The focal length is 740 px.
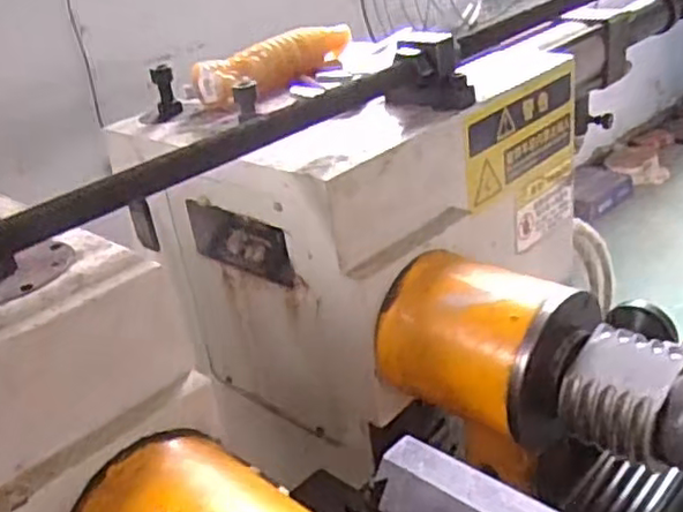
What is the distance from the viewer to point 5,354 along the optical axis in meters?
0.409

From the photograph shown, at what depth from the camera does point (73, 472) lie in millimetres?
434

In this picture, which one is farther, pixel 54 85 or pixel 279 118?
pixel 54 85

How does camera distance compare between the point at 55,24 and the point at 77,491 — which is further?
the point at 55,24

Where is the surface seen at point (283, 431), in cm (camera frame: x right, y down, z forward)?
(-6.3, 19.1, 80.3)

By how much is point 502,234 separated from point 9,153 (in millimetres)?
1325

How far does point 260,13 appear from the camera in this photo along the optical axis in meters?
1.946

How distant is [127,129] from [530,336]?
469 mm

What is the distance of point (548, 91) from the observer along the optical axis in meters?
0.763

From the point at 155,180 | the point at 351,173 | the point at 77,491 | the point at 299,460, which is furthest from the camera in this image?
the point at 299,460

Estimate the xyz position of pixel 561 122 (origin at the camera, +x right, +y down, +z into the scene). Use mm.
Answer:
(235, -143, 796)

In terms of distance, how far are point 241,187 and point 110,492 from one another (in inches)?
11.48

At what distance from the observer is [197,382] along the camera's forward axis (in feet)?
1.636

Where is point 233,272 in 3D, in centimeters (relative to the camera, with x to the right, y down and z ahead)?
(-10.4, 1.6, 71.6)

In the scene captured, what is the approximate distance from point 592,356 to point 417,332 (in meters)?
0.132

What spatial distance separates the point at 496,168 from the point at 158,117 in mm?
362

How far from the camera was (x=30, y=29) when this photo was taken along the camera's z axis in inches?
66.31

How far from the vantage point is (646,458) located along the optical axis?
490 millimetres

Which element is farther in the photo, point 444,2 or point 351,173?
point 444,2

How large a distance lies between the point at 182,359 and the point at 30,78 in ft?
3.788

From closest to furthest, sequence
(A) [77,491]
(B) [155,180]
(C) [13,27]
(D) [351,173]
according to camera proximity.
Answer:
(A) [77,491]
(B) [155,180]
(D) [351,173]
(C) [13,27]

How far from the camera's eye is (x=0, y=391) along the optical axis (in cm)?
41.3

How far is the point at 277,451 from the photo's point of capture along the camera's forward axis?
0.820 m
